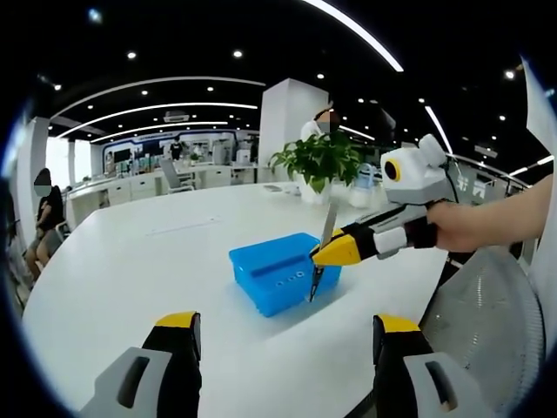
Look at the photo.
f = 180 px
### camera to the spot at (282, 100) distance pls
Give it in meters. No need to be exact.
2.66

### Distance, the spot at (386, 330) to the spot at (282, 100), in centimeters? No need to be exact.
345

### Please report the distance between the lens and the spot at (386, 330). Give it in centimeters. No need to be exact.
8

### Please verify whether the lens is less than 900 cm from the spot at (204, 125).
yep

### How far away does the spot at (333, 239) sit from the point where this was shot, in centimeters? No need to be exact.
20

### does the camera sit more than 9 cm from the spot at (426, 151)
yep

